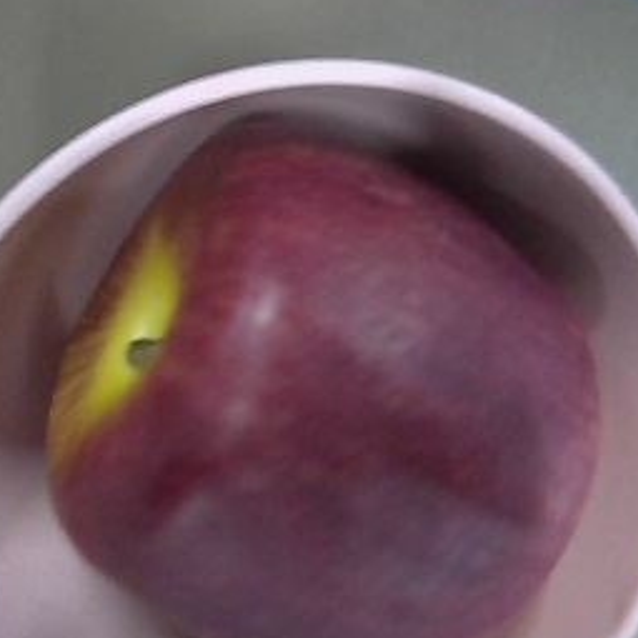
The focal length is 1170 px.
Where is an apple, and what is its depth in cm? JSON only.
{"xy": [319, 436], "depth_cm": 15.6}
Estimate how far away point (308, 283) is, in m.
0.156
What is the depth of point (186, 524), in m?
0.158
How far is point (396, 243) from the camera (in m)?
0.161
